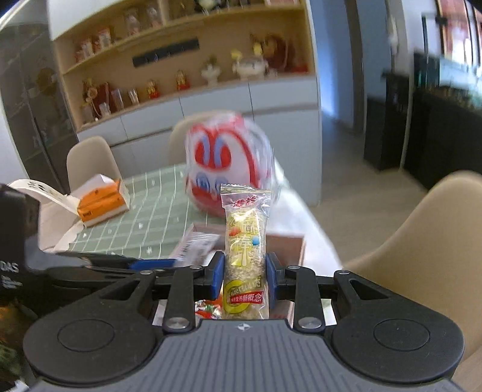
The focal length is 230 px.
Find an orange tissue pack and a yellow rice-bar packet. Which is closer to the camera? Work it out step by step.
Orange tissue pack: at (102, 202), depth ≈ 53.9 cm
Yellow rice-bar packet: at (245, 247), depth ≈ 13.1 cm
Depths: 13.1 < 53.9
Closer: yellow rice-bar packet
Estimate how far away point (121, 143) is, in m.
1.316
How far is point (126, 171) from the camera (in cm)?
141.5
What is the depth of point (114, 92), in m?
1.280
